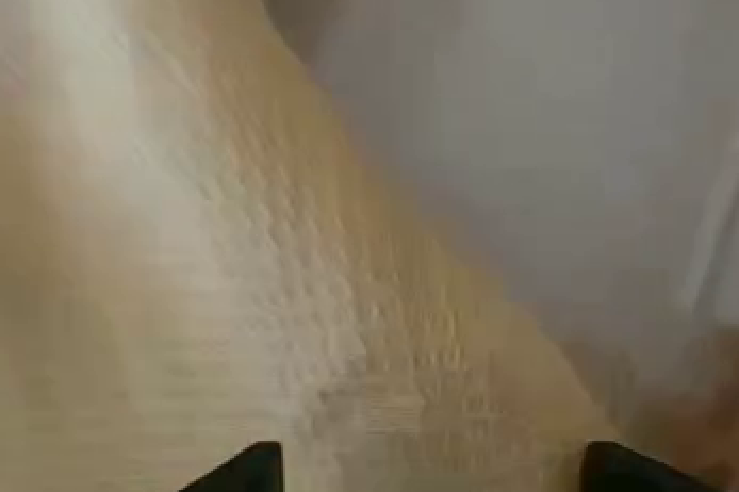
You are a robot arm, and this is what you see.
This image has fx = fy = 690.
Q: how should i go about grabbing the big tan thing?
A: slowly, with a gentle grip
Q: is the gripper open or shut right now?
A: it's open, with a wide gap between the two dark tips.
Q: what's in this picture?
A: a blurry close-up of a tan, textured surface filling the left and lower part of the view, with a greyish background and two dark gripper tips at the bottom edge.
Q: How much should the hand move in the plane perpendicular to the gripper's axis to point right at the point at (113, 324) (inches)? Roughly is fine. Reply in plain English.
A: Move 2 in left and 1 in up.
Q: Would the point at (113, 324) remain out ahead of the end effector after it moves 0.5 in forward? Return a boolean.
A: true
